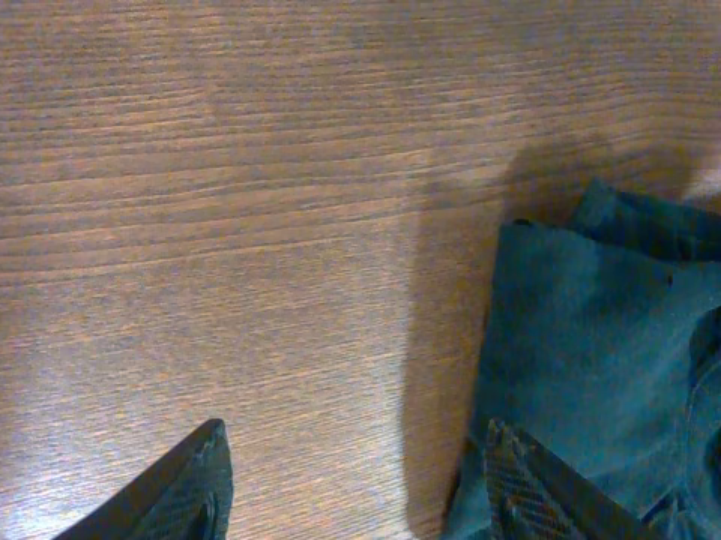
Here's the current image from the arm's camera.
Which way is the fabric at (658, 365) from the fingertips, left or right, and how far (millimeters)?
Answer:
right 116 millimeters
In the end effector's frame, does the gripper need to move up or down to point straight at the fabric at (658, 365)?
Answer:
down
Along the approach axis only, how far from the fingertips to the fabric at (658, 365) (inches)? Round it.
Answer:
3 inches
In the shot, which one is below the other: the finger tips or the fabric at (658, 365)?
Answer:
the finger tips
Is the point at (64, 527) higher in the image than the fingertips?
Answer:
no
